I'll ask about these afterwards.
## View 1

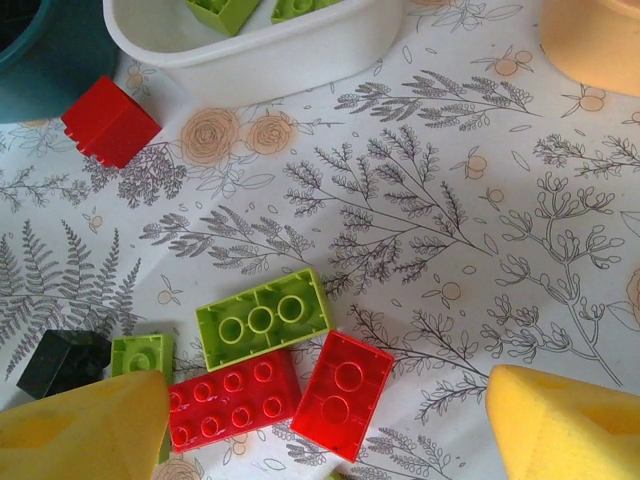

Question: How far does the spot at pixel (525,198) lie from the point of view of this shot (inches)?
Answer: Approximately 7.8 inches.

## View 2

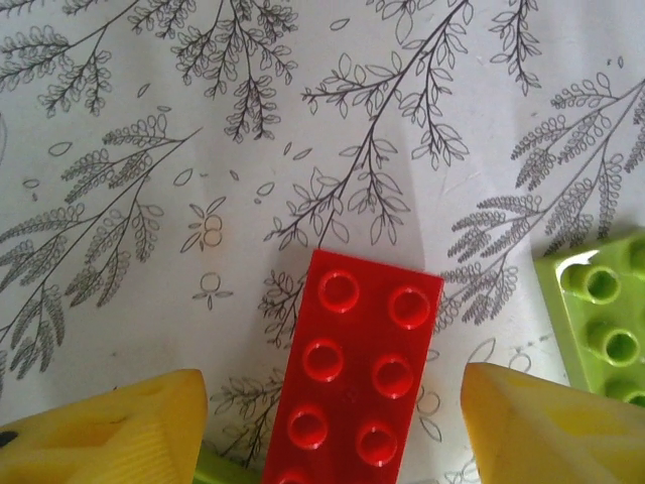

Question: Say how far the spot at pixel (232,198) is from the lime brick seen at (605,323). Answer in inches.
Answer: Approximately 4.1 inches.

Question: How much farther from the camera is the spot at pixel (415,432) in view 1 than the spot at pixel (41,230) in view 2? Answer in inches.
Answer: 2.8 inches.

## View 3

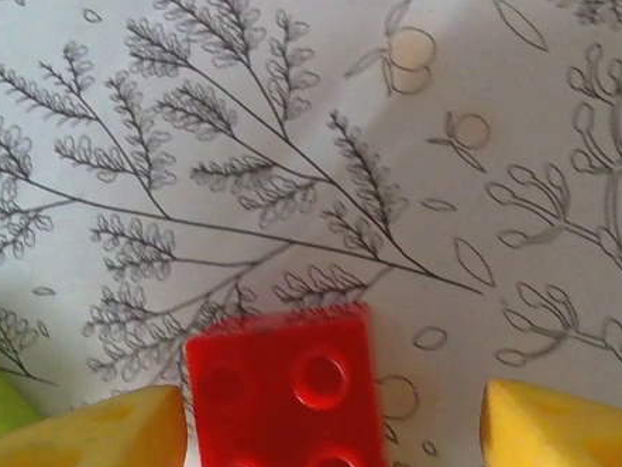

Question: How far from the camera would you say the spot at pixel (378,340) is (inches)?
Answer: Approximately 4.4 inches.

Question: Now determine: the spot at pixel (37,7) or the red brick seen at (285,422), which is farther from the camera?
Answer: The spot at pixel (37,7).

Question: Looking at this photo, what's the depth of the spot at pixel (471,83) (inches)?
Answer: Approximately 4.2 inches.

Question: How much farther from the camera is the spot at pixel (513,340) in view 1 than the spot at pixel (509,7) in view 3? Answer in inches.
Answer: 3.1 inches.

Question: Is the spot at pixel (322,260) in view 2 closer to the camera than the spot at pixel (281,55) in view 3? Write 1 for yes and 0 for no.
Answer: 1

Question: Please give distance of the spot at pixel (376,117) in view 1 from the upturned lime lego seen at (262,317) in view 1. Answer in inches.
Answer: Approximately 5.1 inches.

